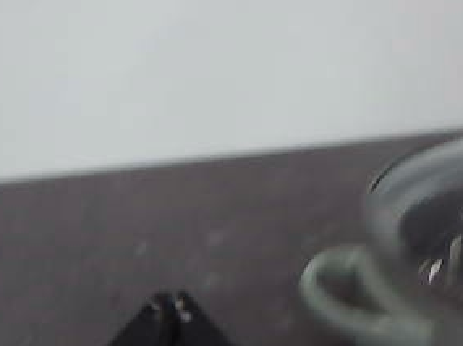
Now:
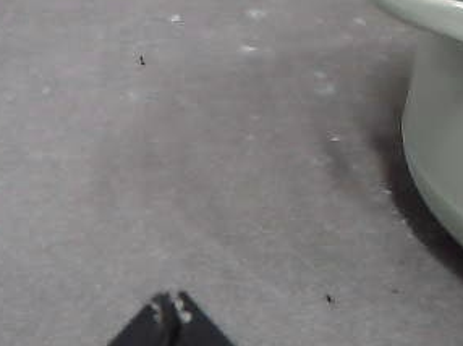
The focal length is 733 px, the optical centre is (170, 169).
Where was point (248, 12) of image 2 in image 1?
[208, 239]
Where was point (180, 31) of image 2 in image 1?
[145, 264]
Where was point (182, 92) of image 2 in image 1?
hidden
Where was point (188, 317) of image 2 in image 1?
on the gripper
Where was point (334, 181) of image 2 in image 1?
out of view
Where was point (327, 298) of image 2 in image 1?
out of view
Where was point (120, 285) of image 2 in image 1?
out of view
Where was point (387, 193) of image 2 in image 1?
out of view
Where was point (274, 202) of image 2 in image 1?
out of view
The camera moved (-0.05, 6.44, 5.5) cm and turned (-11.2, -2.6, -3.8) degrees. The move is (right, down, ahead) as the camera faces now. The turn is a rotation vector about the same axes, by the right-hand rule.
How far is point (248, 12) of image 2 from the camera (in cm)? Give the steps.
In image 1: (208, 239)
Lens distortion: small
Corrected for the turn = (208, 239) rotated by (11.2, 2.6, 3.8) degrees = (242, 99)
Shift in y = 99 - 12 = 87 px
Pixels from centre = 99 - 169 = -70 px
Depth = (focal length * move down - pixels from centre * move ahead) / shift = (733 * 6.44 - (-70) * 5.5) / 87 = (4720.52 - (-385)) / 87 = 5105.52 / 87 = 58.7 cm
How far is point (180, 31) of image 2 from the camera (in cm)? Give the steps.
In image 1: (145, 264)
Lens distortion: small
Corrected for the turn = (145, 264) rotated by (11.2, 2.6, 3.8) degrees = (177, 119)
Shift in y = 119 - 31 = 88 px
Pixels from centre = 119 - 169 = -50 px
Depth = (focal length * move down - pixels from centre * move ahead) / shift = (733 * 6.44 - (-50) * 5.5) / 88 = (4720.52 - (-275)) / 88 = 4995.52 / 88 = 56.8 cm
